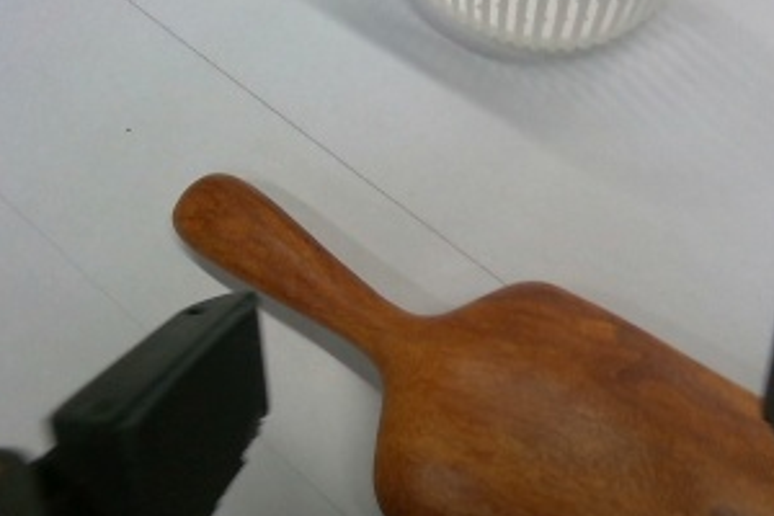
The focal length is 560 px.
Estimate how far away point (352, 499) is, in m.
0.180
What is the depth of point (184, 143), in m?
0.218
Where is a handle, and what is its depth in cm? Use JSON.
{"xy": [230, 223], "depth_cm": 18.5}
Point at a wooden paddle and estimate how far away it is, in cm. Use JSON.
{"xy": [589, 476], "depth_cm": 13.5}
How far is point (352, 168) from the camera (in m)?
0.212
